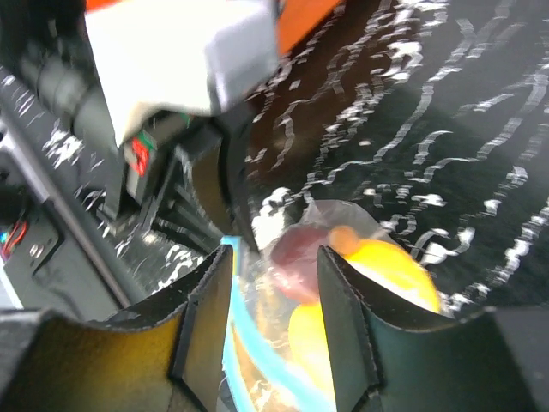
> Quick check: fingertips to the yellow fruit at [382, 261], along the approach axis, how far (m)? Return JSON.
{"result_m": 0.050}
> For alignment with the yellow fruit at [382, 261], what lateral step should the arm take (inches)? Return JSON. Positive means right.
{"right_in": 3.1}
